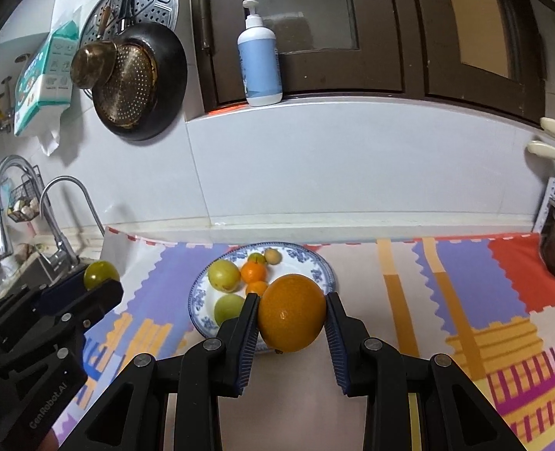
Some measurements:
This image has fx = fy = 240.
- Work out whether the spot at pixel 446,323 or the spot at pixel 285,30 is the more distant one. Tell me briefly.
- The spot at pixel 285,30 is more distant.
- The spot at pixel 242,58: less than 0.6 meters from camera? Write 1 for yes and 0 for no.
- 1
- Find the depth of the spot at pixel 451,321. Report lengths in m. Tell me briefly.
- 0.236 meters or so.
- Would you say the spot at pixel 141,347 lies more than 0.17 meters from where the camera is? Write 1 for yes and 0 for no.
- 1
